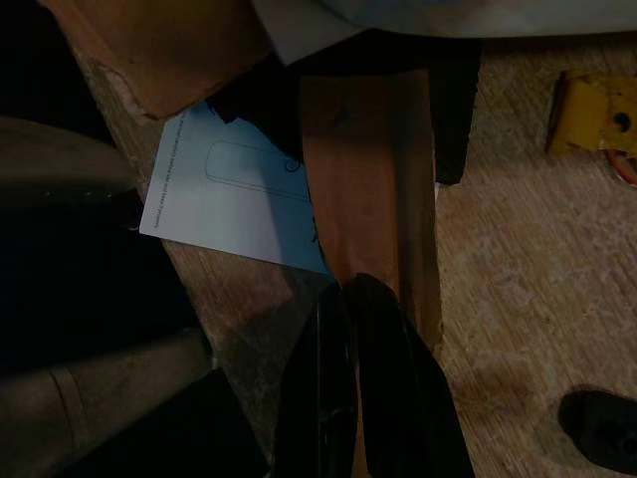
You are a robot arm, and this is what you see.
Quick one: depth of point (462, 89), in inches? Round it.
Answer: about 6 in
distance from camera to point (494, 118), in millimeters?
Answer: about 149 mm
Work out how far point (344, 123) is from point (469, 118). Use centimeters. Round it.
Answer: about 5 cm
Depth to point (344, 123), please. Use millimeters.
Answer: about 117 mm
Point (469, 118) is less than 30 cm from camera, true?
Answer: yes
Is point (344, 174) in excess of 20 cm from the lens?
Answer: no
